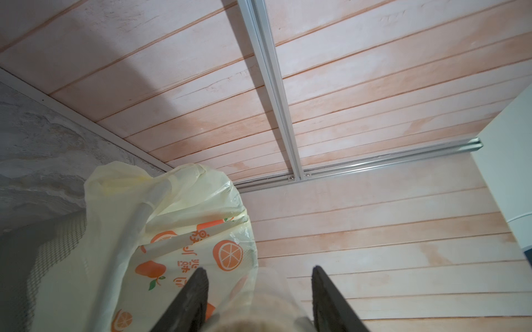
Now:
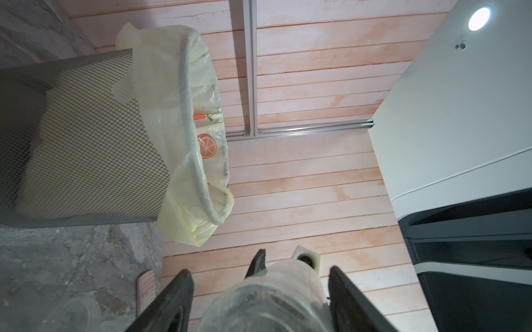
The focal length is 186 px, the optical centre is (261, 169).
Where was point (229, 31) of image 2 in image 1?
[252, 89]
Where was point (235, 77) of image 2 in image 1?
[268, 129]
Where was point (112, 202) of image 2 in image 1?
out of view
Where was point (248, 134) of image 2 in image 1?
[292, 177]
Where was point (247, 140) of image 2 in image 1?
[293, 184]
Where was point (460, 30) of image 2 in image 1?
out of view
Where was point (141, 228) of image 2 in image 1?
hidden
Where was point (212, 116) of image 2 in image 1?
[233, 219]
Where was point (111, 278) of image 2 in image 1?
out of view
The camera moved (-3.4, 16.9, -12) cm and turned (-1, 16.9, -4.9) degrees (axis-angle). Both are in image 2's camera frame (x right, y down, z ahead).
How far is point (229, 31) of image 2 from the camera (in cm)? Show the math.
Match in image 1: (252, 89)
Lens distortion: small, but non-square pixels can throw off triangulation
Depth by eye ≈ 48.2 cm
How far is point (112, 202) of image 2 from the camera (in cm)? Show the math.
Match in image 1: out of view, so can't triangulate
Depth by eye ≈ 22.1 cm
